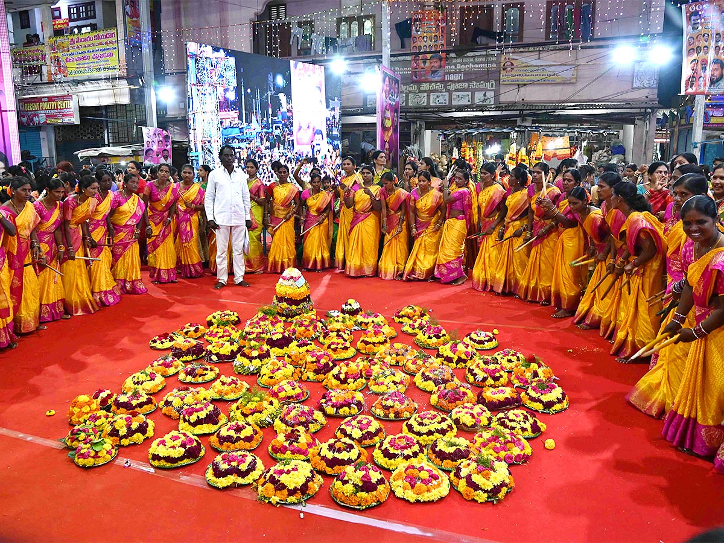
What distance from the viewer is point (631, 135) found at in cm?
1789

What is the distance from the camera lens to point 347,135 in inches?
854

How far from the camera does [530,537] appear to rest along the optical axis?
2.82 metres

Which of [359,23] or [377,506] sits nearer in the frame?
[377,506]

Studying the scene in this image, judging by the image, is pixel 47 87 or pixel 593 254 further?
pixel 47 87

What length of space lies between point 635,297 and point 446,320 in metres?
2.15

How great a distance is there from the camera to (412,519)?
9.75 feet

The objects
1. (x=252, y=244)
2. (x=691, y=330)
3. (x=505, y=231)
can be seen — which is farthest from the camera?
(x=252, y=244)

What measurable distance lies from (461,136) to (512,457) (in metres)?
17.1

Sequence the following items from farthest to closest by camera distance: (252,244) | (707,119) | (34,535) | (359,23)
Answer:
(359,23) → (707,119) → (252,244) → (34,535)

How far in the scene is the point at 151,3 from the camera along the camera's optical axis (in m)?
22.0

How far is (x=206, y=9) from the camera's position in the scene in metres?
21.5

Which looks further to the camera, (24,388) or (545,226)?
(545,226)

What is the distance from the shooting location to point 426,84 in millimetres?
19375

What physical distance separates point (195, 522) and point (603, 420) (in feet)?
9.53

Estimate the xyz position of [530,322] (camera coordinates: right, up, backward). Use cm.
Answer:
(199, -60, -645)

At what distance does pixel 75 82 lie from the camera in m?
21.3

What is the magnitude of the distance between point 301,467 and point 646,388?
2.68 meters

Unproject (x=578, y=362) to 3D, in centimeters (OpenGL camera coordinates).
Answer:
(204, -86, -516)

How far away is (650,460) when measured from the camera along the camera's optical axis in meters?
3.50

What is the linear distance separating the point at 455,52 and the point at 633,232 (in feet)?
51.7

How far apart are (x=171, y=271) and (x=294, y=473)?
595 cm

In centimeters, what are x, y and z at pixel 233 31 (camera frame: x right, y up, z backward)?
(-505, 940, -2144)
